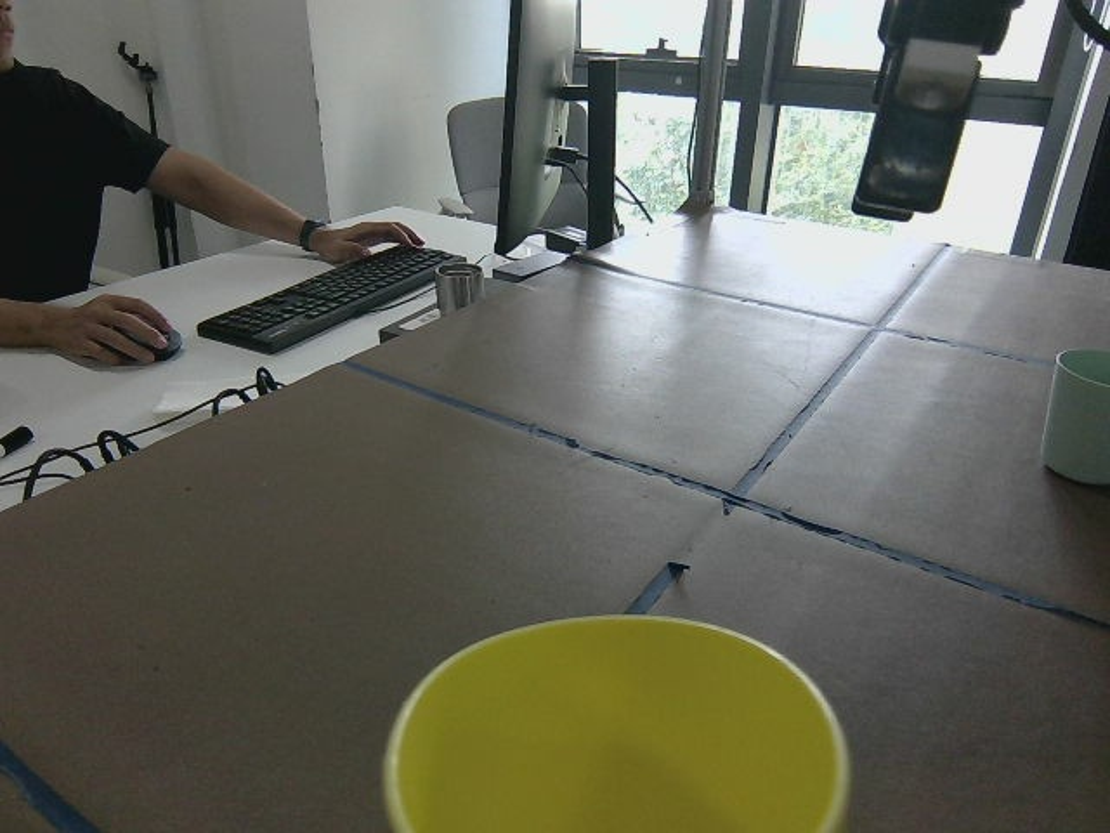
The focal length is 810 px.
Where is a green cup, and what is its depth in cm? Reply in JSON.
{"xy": [1077, 424], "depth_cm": 57.4}
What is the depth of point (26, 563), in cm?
49.6
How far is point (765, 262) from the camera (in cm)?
106.8
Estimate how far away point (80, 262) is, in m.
1.309
